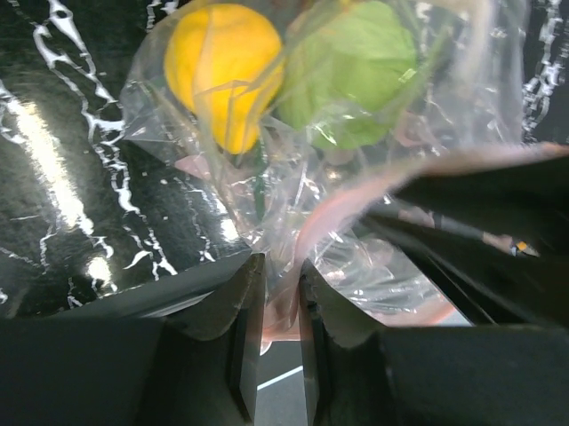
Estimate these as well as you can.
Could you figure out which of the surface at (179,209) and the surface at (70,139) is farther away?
The surface at (179,209).
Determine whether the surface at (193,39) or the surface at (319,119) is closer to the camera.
The surface at (193,39).
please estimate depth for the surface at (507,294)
10.7 cm.
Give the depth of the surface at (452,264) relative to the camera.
12.7 cm.
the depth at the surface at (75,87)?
22.5 cm.
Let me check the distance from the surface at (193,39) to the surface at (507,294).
22.1 cm.
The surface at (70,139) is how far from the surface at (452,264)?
24.4 cm.
